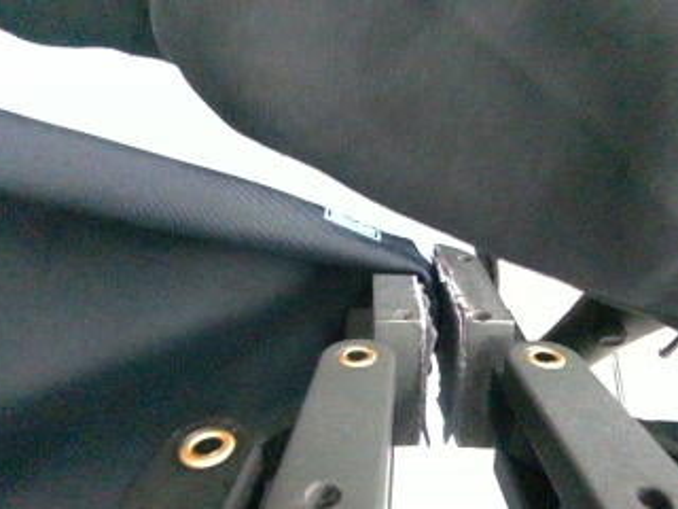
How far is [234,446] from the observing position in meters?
0.058

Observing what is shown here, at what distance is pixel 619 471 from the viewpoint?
4.8cm

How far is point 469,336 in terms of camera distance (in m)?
0.081

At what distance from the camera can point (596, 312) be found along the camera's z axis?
361 mm

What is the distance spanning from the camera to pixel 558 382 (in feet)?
0.211

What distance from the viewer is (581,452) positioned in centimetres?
5.1

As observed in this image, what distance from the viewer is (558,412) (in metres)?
0.058

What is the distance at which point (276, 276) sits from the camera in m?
0.133
